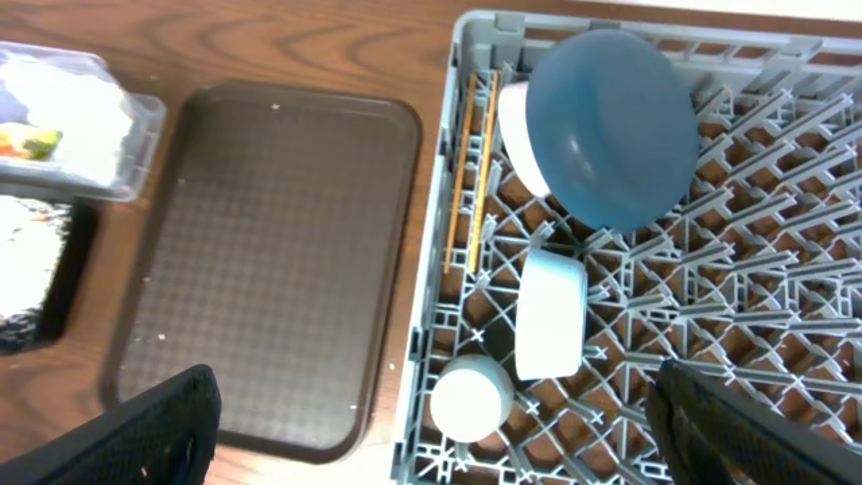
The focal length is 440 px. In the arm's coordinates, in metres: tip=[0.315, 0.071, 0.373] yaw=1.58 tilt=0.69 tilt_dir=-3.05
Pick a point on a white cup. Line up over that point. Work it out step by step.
White cup: at (470, 402)
Spot straight below the gripper: (451, 367)
Gap right in the picture: about 0.016 m
Gap up in the picture: about -0.028 m
Picture right, in the arm's axes = (cos(yaw), sin(yaw)) = (cos(1.58), sin(1.58)) = (-0.009, 1.000)
Picture up, in the arm's axes = (-sin(yaw), cos(yaw)) = (-1.000, -0.009)
Move = gap right * picture right + gap up * picture up = 0.016 * (-0.009, 1.000) + (-0.028) * (-1.000, -0.009) = (0.028, 0.016) m
Goal = tip + move = (0.315, 0.071) + (0.028, 0.016) = (0.343, 0.087) m
Length of the move = sqrt(0.028^2 + 0.016^2) = 0.032 m
Lined up already (within 0.02 m)? 0.032 >= 0.02, so no
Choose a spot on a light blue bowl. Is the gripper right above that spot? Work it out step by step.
Light blue bowl: at (551, 317)
Spot straight below the gripper: (451, 367)
Gap right in the picture: about 0.081 m
Gap up in the picture: about 0.039 m
Picture right, in the arm's axes = (cos(yaw), sin(yaw)) = (cos(1.58), sin(1.58)) = (-0.009, 1.000)
Picture up, in the arm's axes = (-sin(yaw), cos(yaw)) = (-1.000, -0.009)
Move = gap right * picture right + gap up * picture up = 0.081 * (-0.009, 1.000) + 0.039 * (-1.000, -0.009) = (-0.040, 0.081) m
Goal = tip + move = (0.315, 0.071) + (-0.040, 0.081) = (0.275, 0.152) m
Length of the move = sqrt((-0.040)^2 + 0.081^2) = 0.090 m
Lined up (within 0.02 m)? 0.090 >= 0.02, so no
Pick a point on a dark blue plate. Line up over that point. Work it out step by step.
Dark blue plate: at (613, 128)
Spot straight below the gripper: (451, 367)
Gap right in the picture: about 0.140 m
Gap up in the picture: about 0.197 m
Picture right, in the arm's axes = (cos(yaw), sin(yaw)) = (cos(1.58), sin(1.58)) = (-0.009, 1.000)
Picture up, in the arm's axes = (-sin(yaw), cos(yaw)) = (-1.000, -0.009)
Move = gap right * picture right + gap up * picture up = 0.140 * (-0.009, 1.000) + 0.197 * (-1.000, -0.009) = (-0.198, 0.138) m
Goal = tip + move = (0.315, 0.071) + (-0.198, 0.138) = (0.117, 0.209) m
Length of the move = sqrt((-0.198)^2 + 0.138^2) = 0.241 m
Lined up already (within 0.02 m)? 0.241 >= 0.02, so no
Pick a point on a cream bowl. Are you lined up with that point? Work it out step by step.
Cream bowl: at (519, 142)
Spot straight below the gripper: (451, 367)
Gap right in the picture: about 0.063 m
Gap up in the picture: about 0.195 m
Picture right, in the arm's axes = (cos(yaw), sin(yaw)) = (cos(1.58), sin(1.58)) = (-0.009, 1.000)
Picture up, in the arm's axes = (-sin(yaw), cos(yaw)) = (-1.000, -0.009)
Move = gap right * picture right + gap up * picture up = 0.063 * (-0.009, 1.000) + 0.195 * (-1.000, -0.009) = (-0.196, 0.061) m
Goal = tip + move = (0.315, 0.071) + (-0.196, 0.061) = (0.119, 0.132) m
Length of the move = sqrt((-0.196)^2 + 0.061^2) = 0.205 m
Lined up (within 0.02 m)? 0.205 >= 0.02, so no
